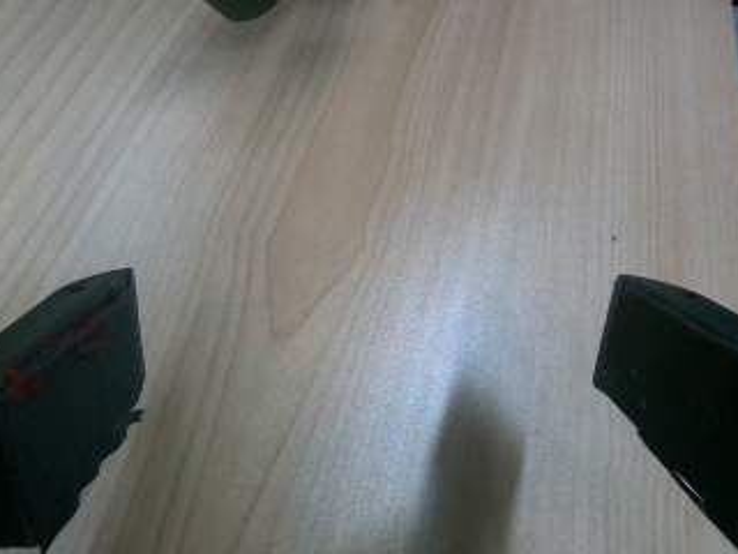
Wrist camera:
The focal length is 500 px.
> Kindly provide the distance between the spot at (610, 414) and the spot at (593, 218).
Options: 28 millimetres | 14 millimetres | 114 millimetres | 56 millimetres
56 millimetres
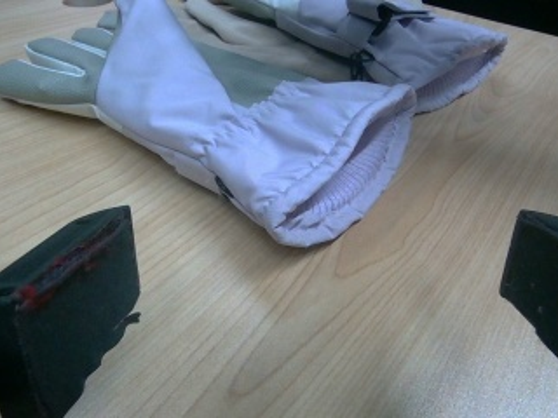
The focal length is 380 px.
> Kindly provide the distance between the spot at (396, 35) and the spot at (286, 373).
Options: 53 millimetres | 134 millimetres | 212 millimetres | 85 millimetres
212 millimetres
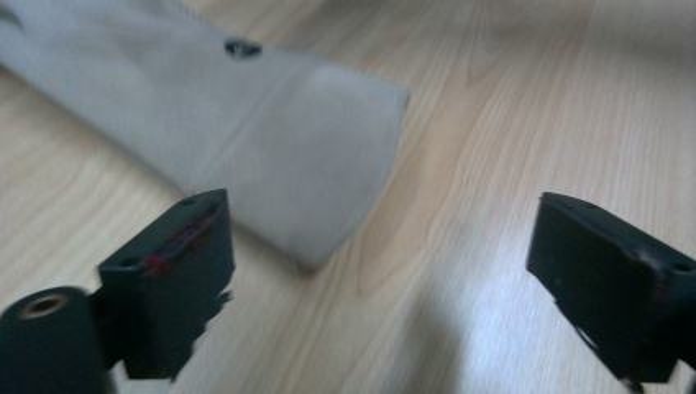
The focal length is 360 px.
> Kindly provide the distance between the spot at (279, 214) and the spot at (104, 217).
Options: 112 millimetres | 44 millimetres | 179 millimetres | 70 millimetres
70 millimetres
